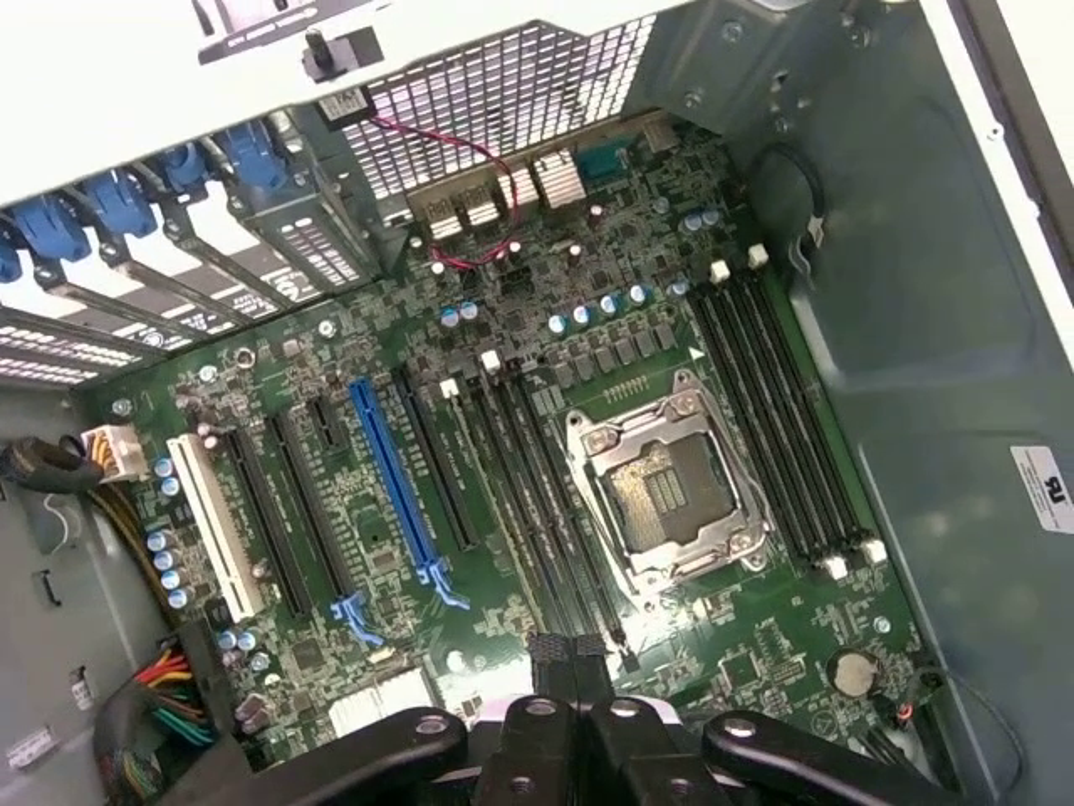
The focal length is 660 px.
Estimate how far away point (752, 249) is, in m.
0.307
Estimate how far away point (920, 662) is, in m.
0.321
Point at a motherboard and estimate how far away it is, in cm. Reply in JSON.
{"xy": [505, 504], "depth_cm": 31.2}
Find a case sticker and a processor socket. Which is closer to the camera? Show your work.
Case sticker: at (1051, 487), depth ≈ 21.1 cm
Processor socket: at (663, 494), depth ≈ 31.5 cm
Comparison: 21.1 < 31.5
Closer to the camera: case sticker
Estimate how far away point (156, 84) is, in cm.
16.3
